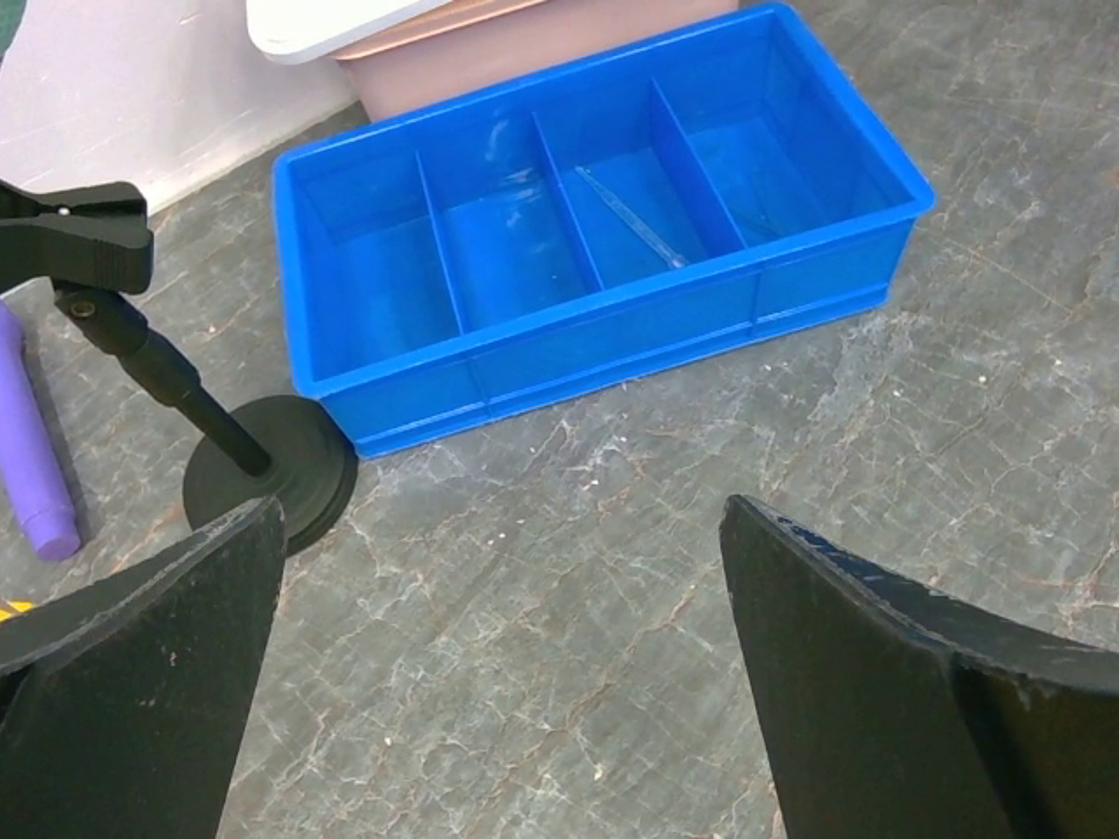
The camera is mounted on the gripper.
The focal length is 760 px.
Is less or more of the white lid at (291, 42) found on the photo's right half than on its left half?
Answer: less
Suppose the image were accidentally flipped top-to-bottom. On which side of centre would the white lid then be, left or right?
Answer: left
